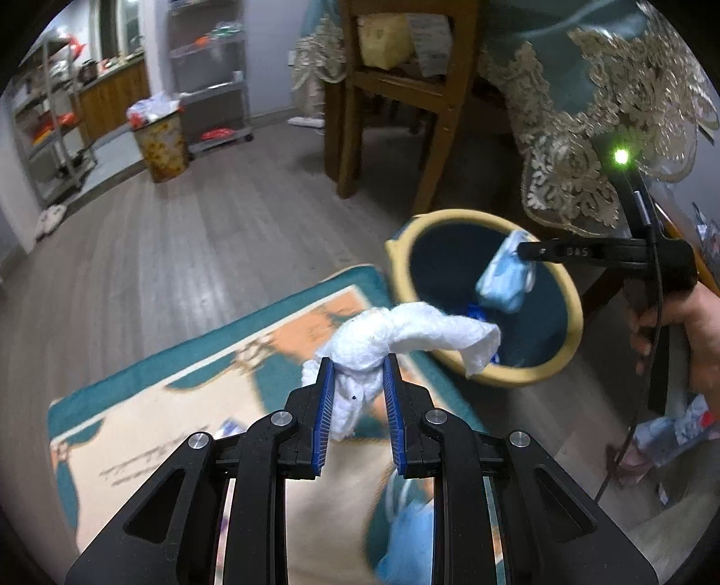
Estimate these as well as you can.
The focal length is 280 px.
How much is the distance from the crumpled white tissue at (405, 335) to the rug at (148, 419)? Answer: They're about 27.0 centimetres apart.
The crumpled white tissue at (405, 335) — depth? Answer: Approximately 12.3 centimetres.
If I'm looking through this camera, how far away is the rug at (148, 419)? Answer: Somewhere near 19.9 centimetres.
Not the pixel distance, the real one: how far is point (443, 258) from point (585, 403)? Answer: Close to 49.9 centimetres.
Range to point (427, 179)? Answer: That's 51.4 centimetres.
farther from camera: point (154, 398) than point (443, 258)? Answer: no
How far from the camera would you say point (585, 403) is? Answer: Approximately 44.9 centimetres.
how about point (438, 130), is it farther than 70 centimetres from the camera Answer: no
